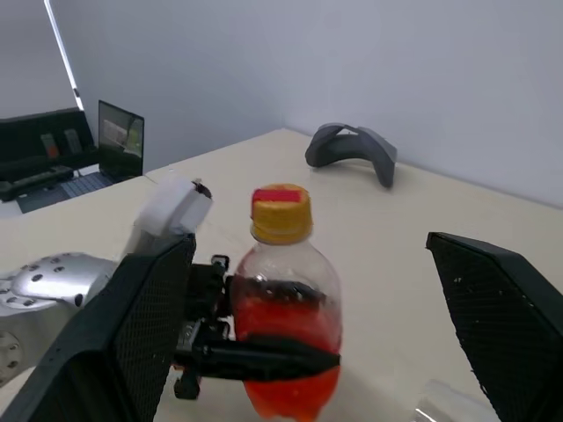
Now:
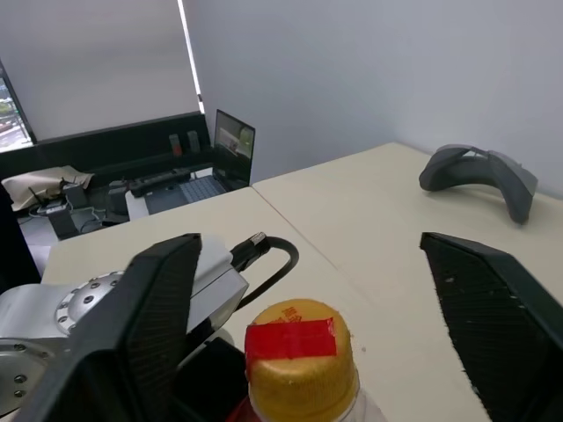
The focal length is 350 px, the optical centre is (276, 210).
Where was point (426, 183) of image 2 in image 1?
[311, 160]
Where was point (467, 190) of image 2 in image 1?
[345, 164]
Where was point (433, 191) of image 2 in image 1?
[318, 167]
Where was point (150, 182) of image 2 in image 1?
[23, 183]
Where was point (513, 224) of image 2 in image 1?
[383, 189]
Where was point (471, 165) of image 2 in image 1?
[346, 142]
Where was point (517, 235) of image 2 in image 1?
[386, 197]
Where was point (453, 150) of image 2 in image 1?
[330, 128]
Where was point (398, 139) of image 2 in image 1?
[284, 124]
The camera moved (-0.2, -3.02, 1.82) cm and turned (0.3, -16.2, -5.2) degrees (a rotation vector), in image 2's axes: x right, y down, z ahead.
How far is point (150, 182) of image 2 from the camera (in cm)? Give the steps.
Match in image 1: (23, 183)
Lens distortion: small
With the camera's turn undone = (23, 183) rotated by (-0.3, 16.2, 5.2) degrees = (154, 173)
Disparity in y = 173 - 182 = -9 px, too small to triangulate
Depth by eye ≈ 103.3 cm
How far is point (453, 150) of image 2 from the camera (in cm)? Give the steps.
Match in image 1: (330, 128)
Lens distortion: small
With the camera's turn undone = (330, 128) rotated by (-0.3, 16.2, 5.2) degrees = (447, 133)
Disparity in y = 133 - 150 = -17 px
Pixels from centre = 133 - 210 = -77 px
Depth = (focal length · move down - pixels from centre · move ahead) / disparity = (350 · (-3.02) - (-77) · 1.82) / (-17) = (-1057 - (-140.14)) / (-17) = -916.86 / (-17) = 53.9 cm
